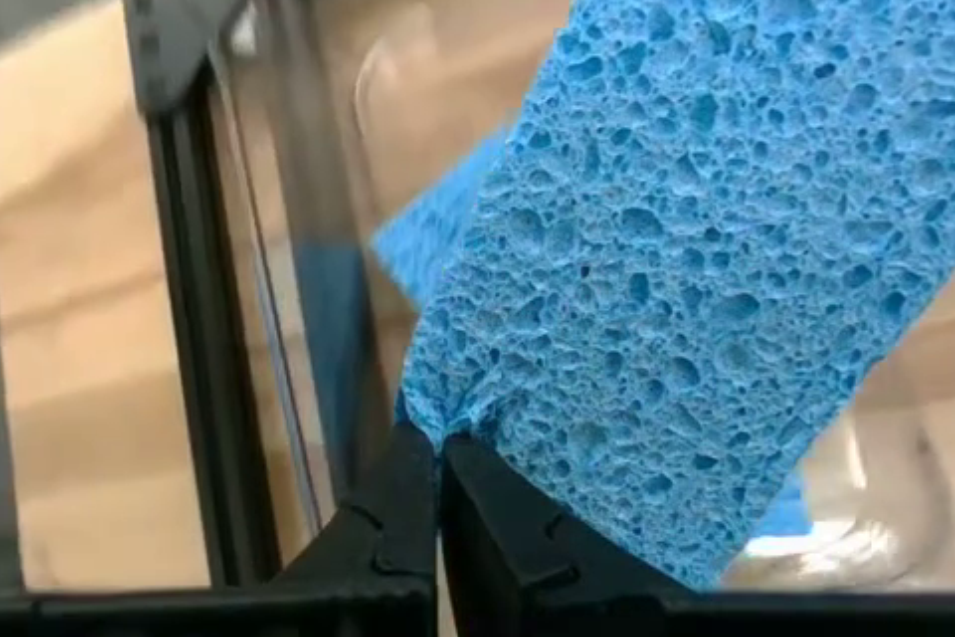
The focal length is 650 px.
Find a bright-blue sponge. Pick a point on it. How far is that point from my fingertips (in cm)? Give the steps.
Where the fingertips would meet: at (443, 457), depth: about 11.0 cm
Bright-blue sponge: at (747, 188), depth: about 10.1 cm
Ahead = object depth - fingertip depth = 10.1 - 11.0 = -0.9 cm
Right of the fingertips: about 4.7 cm
Down from the fingertips: about -4.4 cm
Total distance = sqrt(ahead^2 + right^2 + down^2) = sqrt((-0.9)^2 + 4.7^2 + (-4.4)^2) = 6.5 cm
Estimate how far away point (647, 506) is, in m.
0.109
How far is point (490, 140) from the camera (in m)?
0.228
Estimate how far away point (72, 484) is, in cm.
28.5
